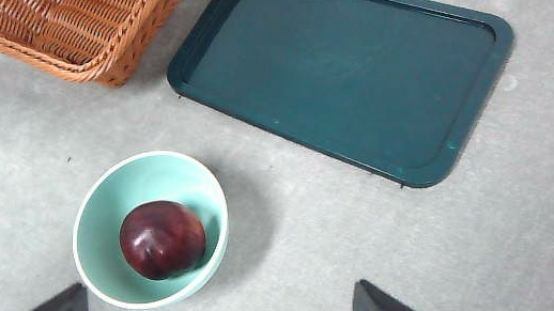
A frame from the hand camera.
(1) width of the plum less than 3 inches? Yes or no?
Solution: yes
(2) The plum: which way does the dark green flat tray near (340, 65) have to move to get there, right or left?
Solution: left
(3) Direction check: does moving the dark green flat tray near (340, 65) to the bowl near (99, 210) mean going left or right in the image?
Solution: left
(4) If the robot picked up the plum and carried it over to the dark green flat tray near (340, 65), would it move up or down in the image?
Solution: up
